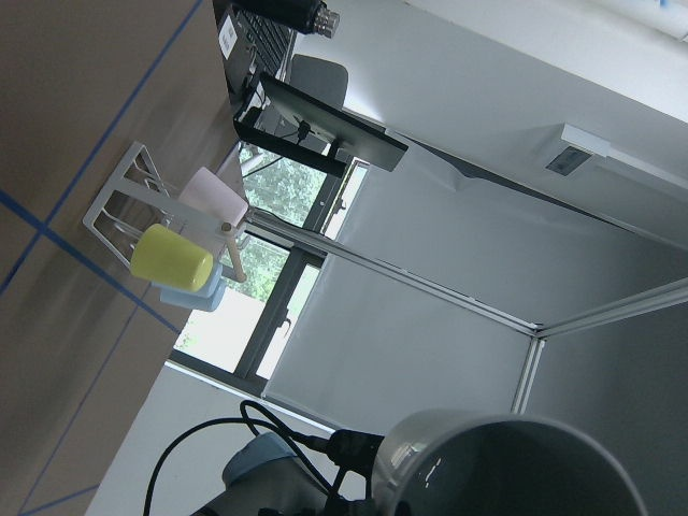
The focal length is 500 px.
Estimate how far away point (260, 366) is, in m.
2.691
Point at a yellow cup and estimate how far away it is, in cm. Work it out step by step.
Pixel: (168, 260)
Opposite edges: (136, 244), (207, 280)
Span in pixels = √((207 − 136)² + (280 − 244)²) = 80 px
Real span ≈ 9.6 cm
Depth = focal length × real span / span in pixels = 500 × 9.6 / 80 = 60.0 cm
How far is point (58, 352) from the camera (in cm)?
70.6
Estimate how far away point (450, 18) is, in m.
2.142
